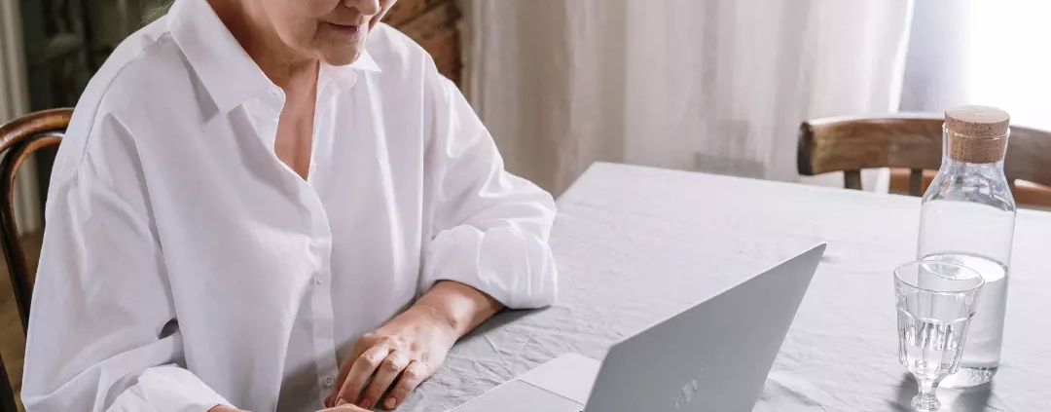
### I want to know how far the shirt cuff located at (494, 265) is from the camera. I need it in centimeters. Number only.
185.9

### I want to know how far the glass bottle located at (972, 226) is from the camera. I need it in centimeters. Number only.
169.0

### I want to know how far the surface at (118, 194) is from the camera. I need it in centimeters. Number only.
162.5

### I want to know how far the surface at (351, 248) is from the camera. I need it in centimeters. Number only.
186.0

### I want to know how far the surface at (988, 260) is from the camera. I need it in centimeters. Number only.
169.5

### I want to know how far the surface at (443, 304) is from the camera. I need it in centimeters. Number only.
180.4

